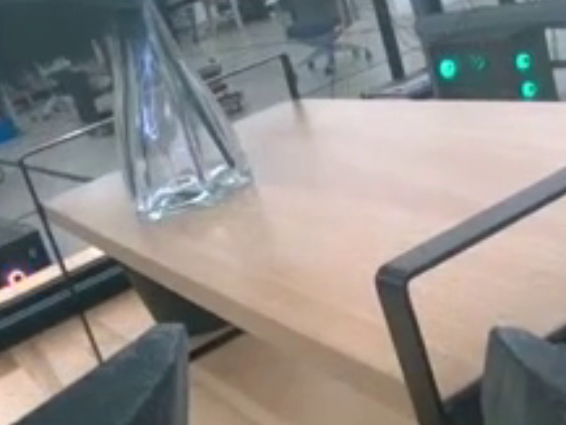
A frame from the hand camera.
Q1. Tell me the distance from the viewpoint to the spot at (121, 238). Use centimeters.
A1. I'd say 40.4 cm.

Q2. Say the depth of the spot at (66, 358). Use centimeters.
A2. 67.3 cm.

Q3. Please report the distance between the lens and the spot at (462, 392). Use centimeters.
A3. 19.4 cm from the camera.

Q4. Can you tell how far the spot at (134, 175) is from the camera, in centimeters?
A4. 42.1 cm, roughly.

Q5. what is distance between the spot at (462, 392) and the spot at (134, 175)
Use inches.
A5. It comes to 10.3 in.

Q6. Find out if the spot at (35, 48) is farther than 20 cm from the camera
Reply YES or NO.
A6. YES.

